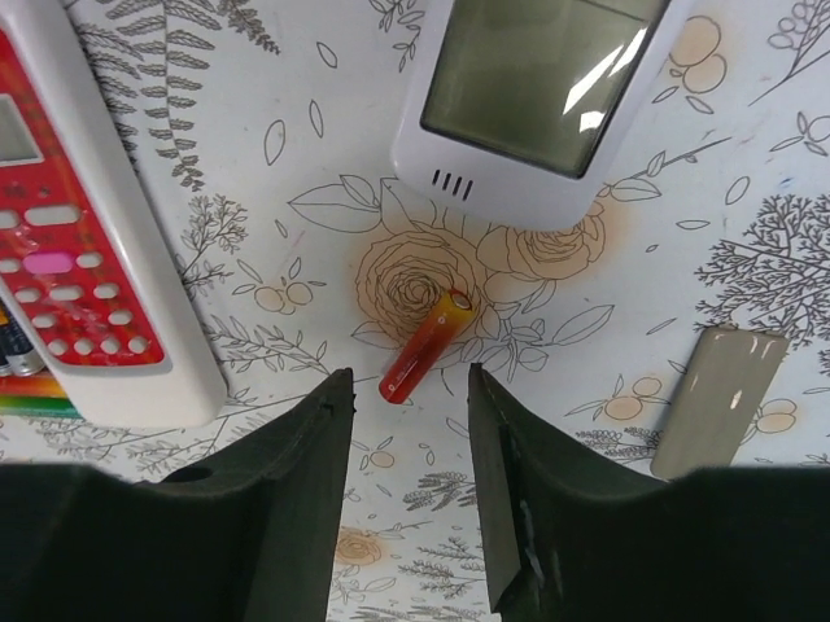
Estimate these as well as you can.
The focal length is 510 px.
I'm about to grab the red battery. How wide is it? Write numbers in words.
Ten millimetres
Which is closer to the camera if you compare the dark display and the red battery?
The dark display
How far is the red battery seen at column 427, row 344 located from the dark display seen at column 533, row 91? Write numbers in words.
Seventy-seven millimetres
